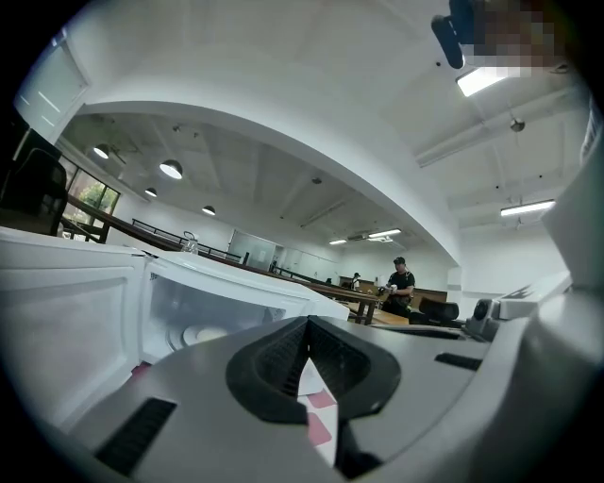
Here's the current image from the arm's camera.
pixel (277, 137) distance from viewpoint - 1.11 meters
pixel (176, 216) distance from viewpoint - 4.06 meters
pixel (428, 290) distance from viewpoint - 3.23 meters
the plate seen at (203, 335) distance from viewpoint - 0.28 meters
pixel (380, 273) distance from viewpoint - 4.79 meters
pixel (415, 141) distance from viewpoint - 1.70 meters
